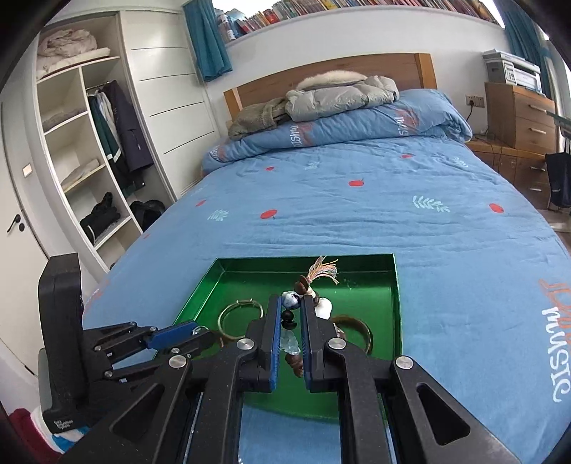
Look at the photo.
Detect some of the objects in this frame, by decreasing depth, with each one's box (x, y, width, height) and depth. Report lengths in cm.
1. black bag: [130, 200, 36, 32]; 128.5 cm
2. wooden headboard: [224, 53, 213, 67]; 94.5 cm
3. gray puffer jacket: [286, 76, 114, 46]; 93.5 cm
4. green metal tray: [175, 254, 226, 166]; 28.3 cm
5. brown bangle: [330, 315, 44, 40]; 24.6 cm

